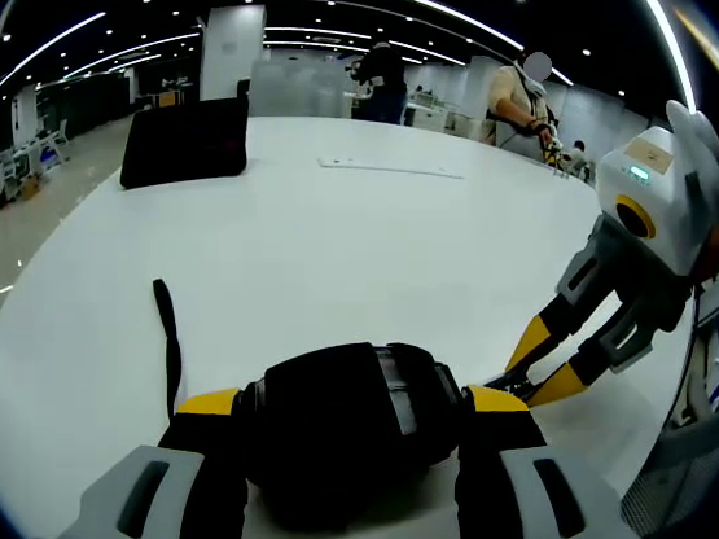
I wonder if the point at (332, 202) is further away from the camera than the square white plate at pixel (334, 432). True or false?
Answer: square white plate not found
